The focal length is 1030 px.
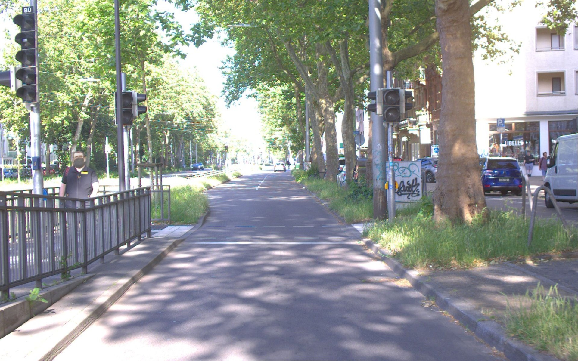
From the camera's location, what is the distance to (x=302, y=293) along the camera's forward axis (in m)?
12.7

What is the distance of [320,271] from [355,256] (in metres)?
2.33

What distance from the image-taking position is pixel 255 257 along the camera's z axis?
56.8 ft

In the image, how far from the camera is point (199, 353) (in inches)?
337

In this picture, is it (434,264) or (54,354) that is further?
(434,264)

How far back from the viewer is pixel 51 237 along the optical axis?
35.8 feet

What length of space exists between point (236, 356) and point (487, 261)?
620cm

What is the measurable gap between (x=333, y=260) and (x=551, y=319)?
8.51m

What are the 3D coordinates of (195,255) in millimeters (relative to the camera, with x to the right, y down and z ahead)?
(-1577, 1345, 17754)

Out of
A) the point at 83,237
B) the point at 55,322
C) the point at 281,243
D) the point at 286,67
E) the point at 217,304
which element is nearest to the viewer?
the point at 55,322

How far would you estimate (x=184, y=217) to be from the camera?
25887 millimetres

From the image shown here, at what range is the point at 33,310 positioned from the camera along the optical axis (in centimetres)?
932

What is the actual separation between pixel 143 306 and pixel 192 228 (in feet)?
43.4

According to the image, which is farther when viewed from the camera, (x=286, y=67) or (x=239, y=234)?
(x=286, y=67)

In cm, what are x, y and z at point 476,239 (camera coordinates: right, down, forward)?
(277, 91, 1511)

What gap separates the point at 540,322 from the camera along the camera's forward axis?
27.3ft

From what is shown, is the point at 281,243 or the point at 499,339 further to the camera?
the point at 281,243

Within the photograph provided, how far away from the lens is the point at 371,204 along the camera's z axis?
98.7ft

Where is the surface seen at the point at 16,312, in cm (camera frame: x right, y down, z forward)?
(-228, 114, 868)

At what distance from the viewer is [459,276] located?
1337cm

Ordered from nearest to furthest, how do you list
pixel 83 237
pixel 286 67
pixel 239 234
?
pixel 83 237, pixel 239 234, pixel 286 67

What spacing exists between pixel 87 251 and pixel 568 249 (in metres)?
6.68

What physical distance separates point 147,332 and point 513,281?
15.8 ft
